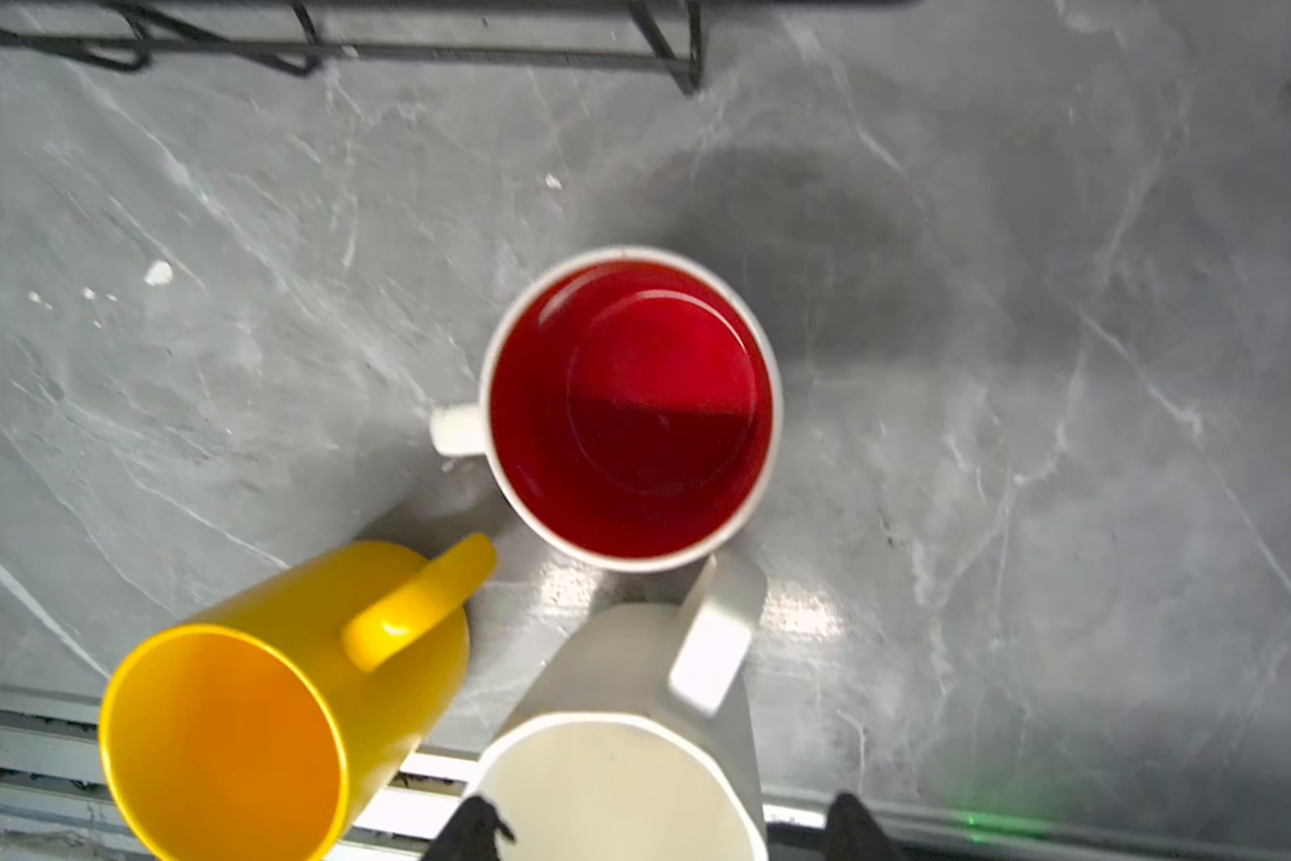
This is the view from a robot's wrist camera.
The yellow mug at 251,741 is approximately 0.073 meters in width.
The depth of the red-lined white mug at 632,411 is 0.250 meters.
